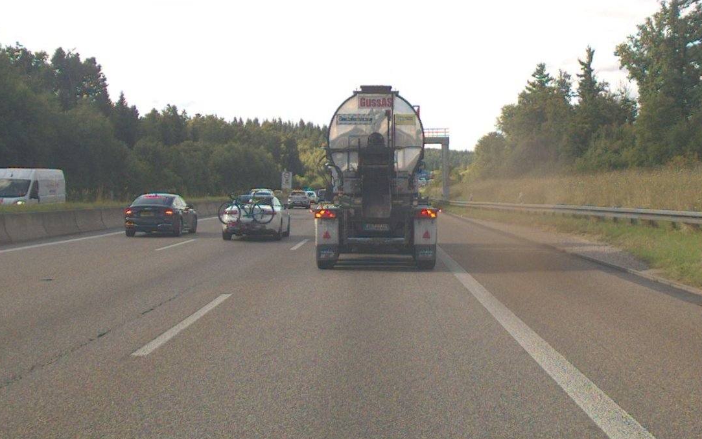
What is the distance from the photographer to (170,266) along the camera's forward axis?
71.0 ft

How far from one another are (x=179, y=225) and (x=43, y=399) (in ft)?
89.7

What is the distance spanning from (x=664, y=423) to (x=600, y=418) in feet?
1.40

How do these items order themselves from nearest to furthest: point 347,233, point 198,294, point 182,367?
point 182,367, point 198,294, point 347,233

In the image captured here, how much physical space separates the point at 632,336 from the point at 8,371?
629cm

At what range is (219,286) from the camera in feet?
57.1

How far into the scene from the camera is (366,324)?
12298 millimetres

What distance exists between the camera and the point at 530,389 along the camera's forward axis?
27.2 feet

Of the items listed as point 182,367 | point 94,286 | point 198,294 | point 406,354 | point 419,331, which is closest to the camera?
point 182,367

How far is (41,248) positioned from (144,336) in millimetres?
18180

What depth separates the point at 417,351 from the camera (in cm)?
1020

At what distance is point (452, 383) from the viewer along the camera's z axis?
8518 millimetres

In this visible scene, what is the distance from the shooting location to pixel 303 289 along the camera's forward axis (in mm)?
16756

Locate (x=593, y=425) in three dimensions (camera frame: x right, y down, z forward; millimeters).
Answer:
(1602, 1294, 6880)

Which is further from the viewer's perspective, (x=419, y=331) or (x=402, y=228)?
(x=402, y=228)

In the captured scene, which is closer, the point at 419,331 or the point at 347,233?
the point at 419,331

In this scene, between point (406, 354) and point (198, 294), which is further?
point (198, 294)

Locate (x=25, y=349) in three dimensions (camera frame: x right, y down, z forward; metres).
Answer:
(-3.18, 1.21, 10.44)

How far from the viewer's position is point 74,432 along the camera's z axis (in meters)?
6.83

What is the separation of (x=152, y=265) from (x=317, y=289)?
6417 mm

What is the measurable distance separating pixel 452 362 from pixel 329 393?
1879 millimetres

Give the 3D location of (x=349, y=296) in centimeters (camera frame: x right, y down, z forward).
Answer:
(-2, 109, 1565)

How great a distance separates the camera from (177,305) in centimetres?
1444
